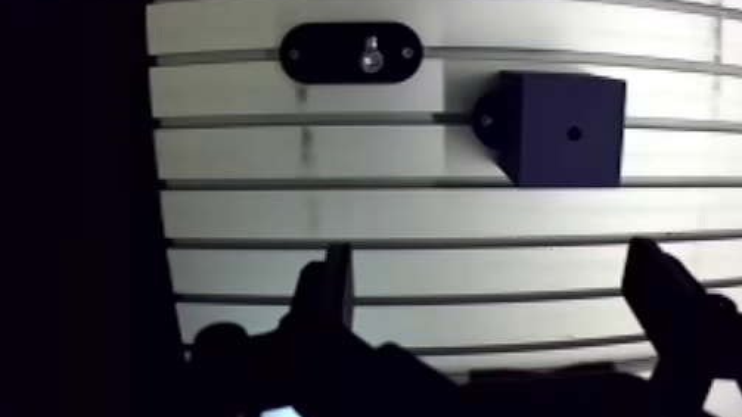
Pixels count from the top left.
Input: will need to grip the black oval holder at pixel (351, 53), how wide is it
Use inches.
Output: 2 inches
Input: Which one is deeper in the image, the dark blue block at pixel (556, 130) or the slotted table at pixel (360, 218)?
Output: The slotted table
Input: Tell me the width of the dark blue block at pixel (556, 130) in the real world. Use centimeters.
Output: 7 centimeters
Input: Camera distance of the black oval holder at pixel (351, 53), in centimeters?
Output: 40 centimeters
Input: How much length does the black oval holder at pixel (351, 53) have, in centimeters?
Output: 11 centimeters
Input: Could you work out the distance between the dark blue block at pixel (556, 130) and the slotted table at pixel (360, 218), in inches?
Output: 7 inches
